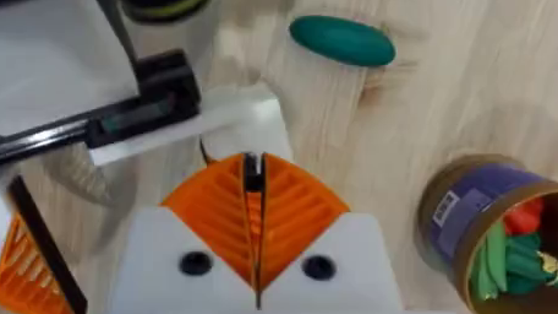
> If I'm looking through this camera, how far away is the spot at pixel <415, 158>? (in inches) Roughly is fine.
Around 18 inches
> Can you tell if the spot at pixel <247, 292> is more than 2.1 inches away from the camera?
Yes
> Could you estimate how far the spot at pixel <209, 293> is from the camera? (in inches) Roughly is fine.
Around 4 inches
> Which is closest to the camera between the spot at pixel <356, 33> and the spot at pixel <411, 145>?
The spot at pixel <356, 33>
> What depth does the camera see the spot at pixel <225, 147> at? (in inches) Roughly is fine.
Around 8 inches
